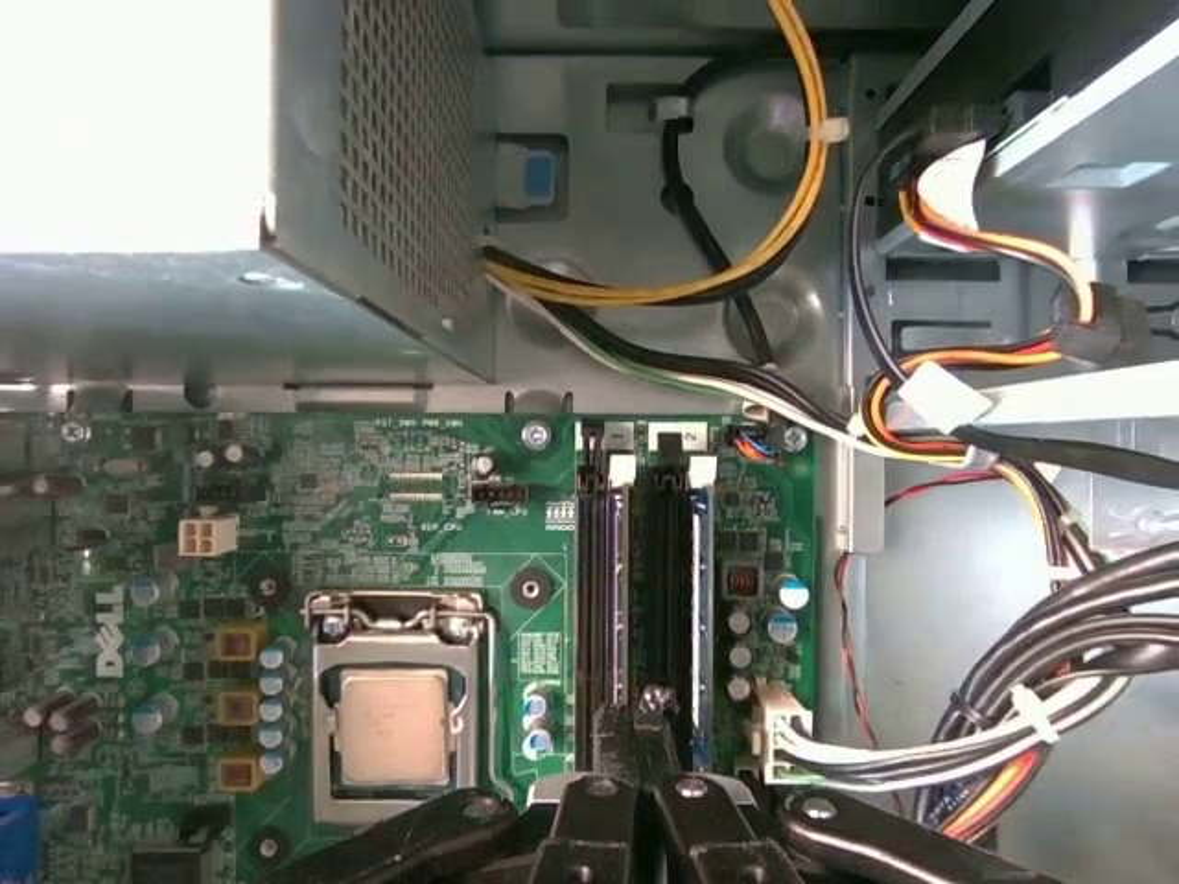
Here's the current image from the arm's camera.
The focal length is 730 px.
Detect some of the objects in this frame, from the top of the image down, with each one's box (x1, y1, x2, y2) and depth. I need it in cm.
1. yellow cable: [899, 188, 1096, 324], 13.1 cm
2. green motherboard: [0, 413, 818, 884], 20.1 cm
3. yellow cable: [995, 462, 1050, 547], 17.7 cm
4. thin red wire: [833, 471, 1000, 812], 19.7 cm
5. white power connector: [179, 514, 239, 558], 19.5 cm
6. silver CPU: [304, 591, 496, 825], 20.1 cm
7. white power connector: [750, 681, 814, 785], 18.3 cm

